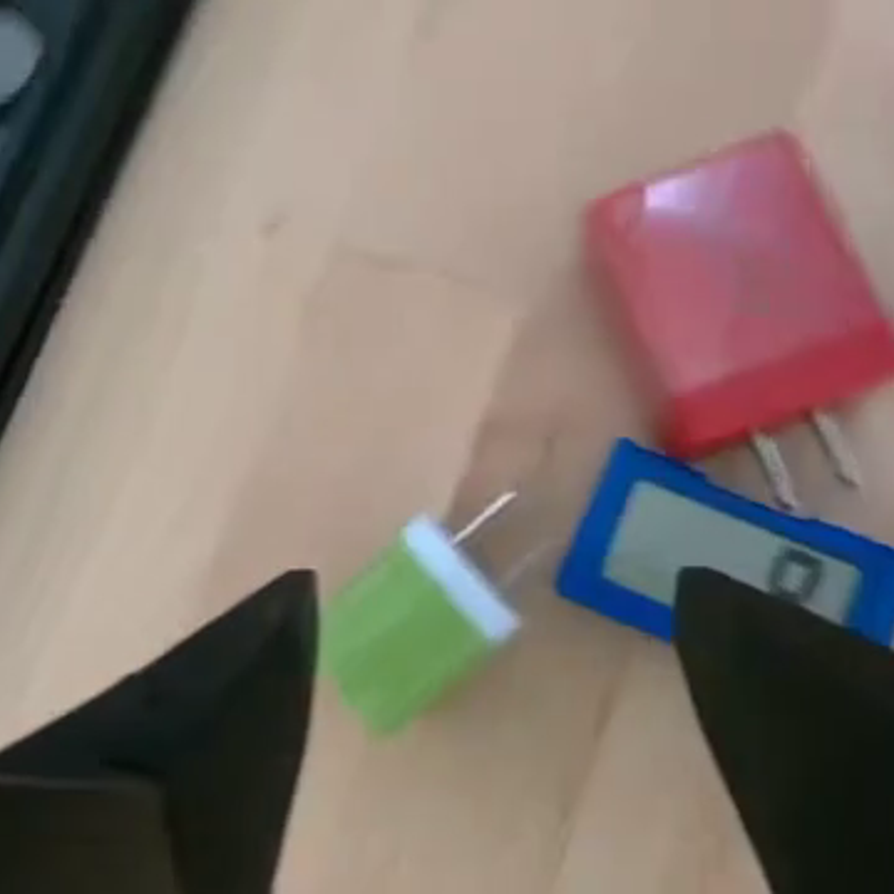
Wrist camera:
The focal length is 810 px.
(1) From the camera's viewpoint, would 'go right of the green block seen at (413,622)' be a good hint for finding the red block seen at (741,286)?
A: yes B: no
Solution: A
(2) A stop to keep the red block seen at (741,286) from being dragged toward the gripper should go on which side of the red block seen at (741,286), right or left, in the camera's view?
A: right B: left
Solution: B
